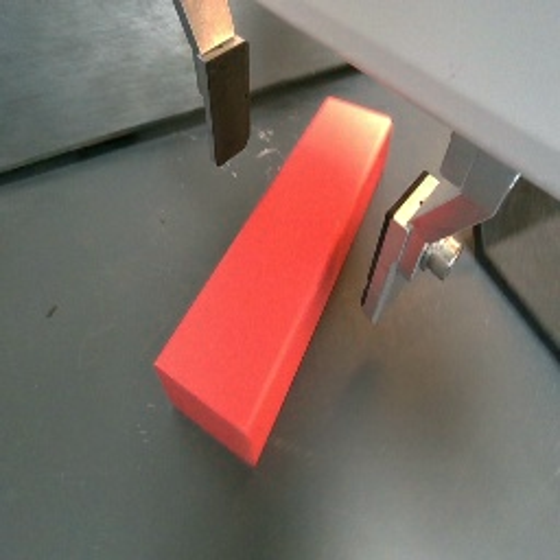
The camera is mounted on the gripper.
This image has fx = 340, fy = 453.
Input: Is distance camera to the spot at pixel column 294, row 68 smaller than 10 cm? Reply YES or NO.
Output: NO
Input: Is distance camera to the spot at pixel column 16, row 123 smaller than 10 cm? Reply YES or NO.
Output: NO
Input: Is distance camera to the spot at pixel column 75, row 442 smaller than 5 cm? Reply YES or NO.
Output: NO
